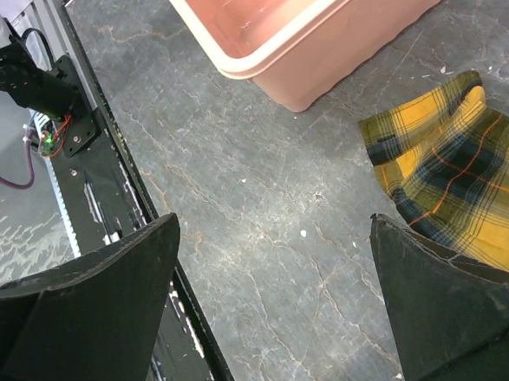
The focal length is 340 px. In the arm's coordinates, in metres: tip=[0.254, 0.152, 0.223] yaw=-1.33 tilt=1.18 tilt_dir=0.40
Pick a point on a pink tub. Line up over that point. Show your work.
Pink tub: pixel (288, 31)
Spot straight below the gripper: (350, 248)
Error right in the picture ~ -0.016 m
Error up in the picture ~ 0.153 m
Picture right, in the arm's axes = (cos(yaw), sin(yaw)) = (cos(-1.33), sin(-1.33)) = (0.238, -0.971)
Picture up, in the arm's axes = (-sin(yaw), cos(yaw)) = (0.971, 0.238)
Move = error right * picture right + error up * picture up = -0.016 * (0.238, -0.971) + 0.153 * (0.971, 0.238) = (0.145, 0.052) m
New position = tip + move = (0.254, 0.152) + (0.145, 0.052) = (0.399, 0.204) m
Distance to move = sqrt(0.145**2 + 0.052**2) = 0.154 m
Lined up before moving (within 0.02 m)? 0.154 >= 0.02, so no
